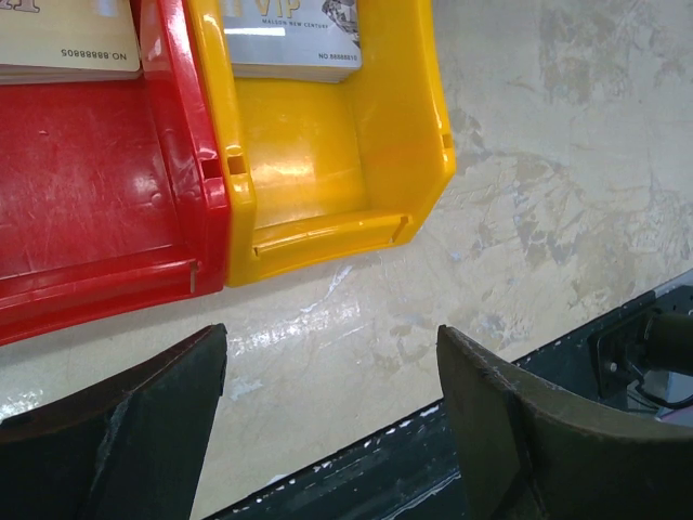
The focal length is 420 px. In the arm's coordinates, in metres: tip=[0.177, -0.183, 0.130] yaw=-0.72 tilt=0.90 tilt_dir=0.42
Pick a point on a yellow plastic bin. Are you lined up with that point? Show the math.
Yellow plastic bin: at (338, 170)
Spot straight below the gripper: (244, 295)
Offset right in the picture ≈ 0.061 m
Offset up in the picture ≈ 0.079 m
Picture right, in the arm's axes = (cos(yaw), sin(yaw)) = (cos(-0.72), sin(-0.72)) = (0.752, -0.659)
Picture up, in the arm's axes = (-sin(yaw), cos(yaw)) = (0.659, 0.752)
Move = offset right × picture right + offset up × picture up = 0.061 × (0.752, -0.659) + 0.079 × (0.659, 0.752) = (0.098, 0.019) m
Target = tip + move = (0.177, -0.183) + (0.098, 0.019) = (0.275, -0.164) m
Length of the move = √(0.098² + 0.019²) = 0.100 m
Lined up (within 0.02 m)? 0.100 ≥ 0.02, so no
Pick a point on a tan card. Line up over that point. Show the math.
Tan card: at (88, 35)
Spot straight below the gripper: (244, 295)
Offset right in the picture ≈ -0.075 m
Offset up in the picture ≈ 0.122 m
Picture right, in the arm's axes = (cos(yaw), sin(yaw)) = (cos(-0.72), sin(-0.72)) = (0.752, -0.659)
Picture up, in the arm's axes = (-sin(yaw), cos(yaw)) = (0.659, 0.752)
Move = offset right × picture right + offset up × picture up = -0.075 × (0.752, -0.659) + 0.122 × (0.659, 0.752) = (0.024, 0.141) m
Target = tip + move = (0.177, -0.183) + (0.024, 0.141) = (0.201, -0.042) m
Length of the move = √(0.024² + 0.141²) = 0.143 m
Lined up before moving (within 0.02 m)? 0.143 ≥ 0.02, so no
